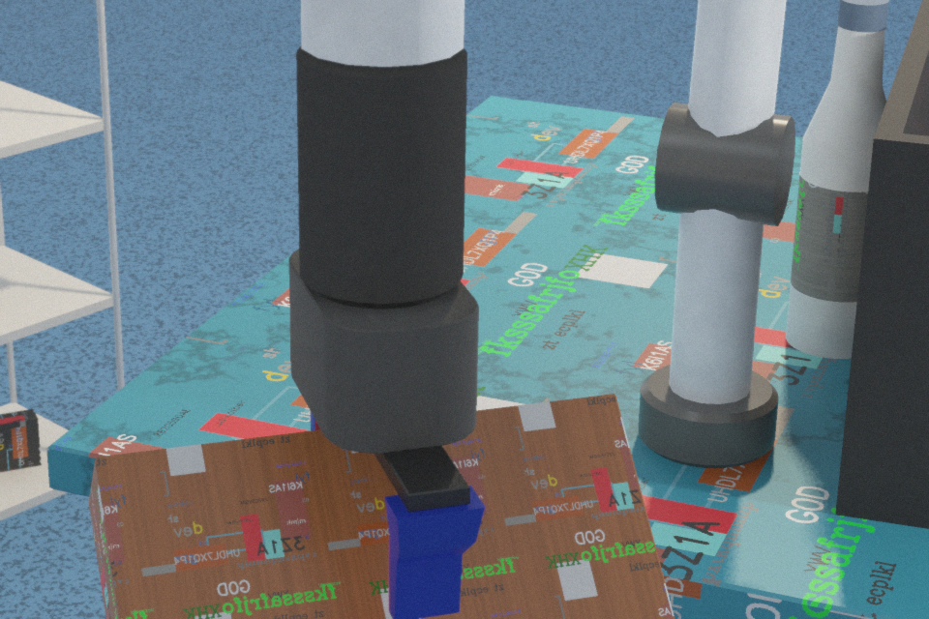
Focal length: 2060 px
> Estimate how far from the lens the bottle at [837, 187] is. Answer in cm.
128.9 centimetres
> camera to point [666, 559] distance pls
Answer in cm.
109.4 centimetres
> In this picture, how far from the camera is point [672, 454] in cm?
119.1 centimetres
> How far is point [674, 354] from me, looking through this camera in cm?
119.5 centimetres
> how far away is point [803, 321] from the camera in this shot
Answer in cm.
133.5 centimetres
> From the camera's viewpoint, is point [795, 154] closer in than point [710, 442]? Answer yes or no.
no
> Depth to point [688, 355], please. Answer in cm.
118.3 centimetres
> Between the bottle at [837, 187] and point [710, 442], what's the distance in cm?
21.0 centimetres
